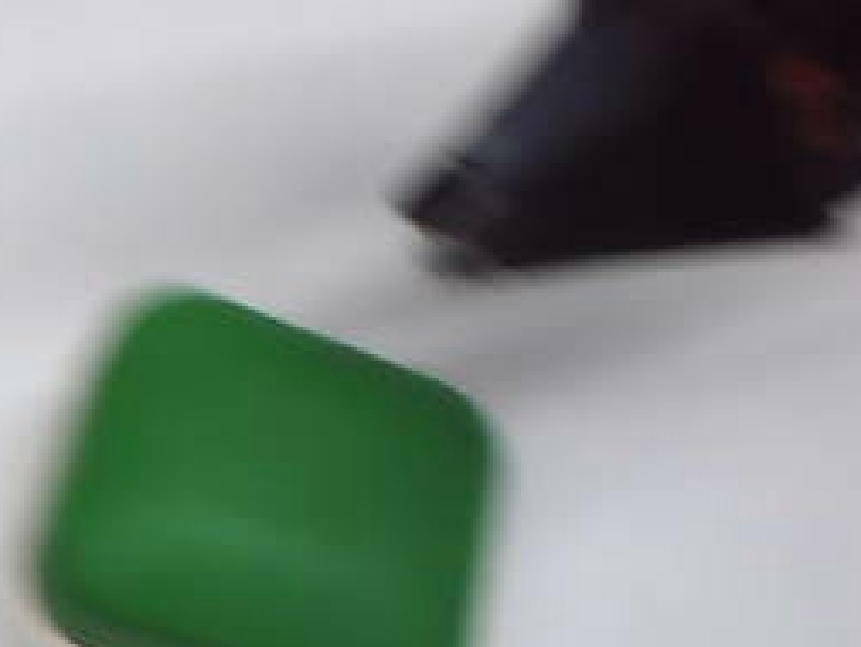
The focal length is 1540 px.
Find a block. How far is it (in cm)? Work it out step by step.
Position in the image: (270, 485)
Opposite edges: (70, 445), (477, 581)
Span in the image = √((477 − 70)² + (581 − 445)²) = 429 px
Physical span ≈ 9.5 cm
Distance from the camera = focal length × physical span ÷ span in the image = 1540 × 9.5 ÷ 429 = 34.1 cm
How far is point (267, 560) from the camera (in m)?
0.327
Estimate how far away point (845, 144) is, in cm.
30.6
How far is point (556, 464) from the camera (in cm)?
43.9
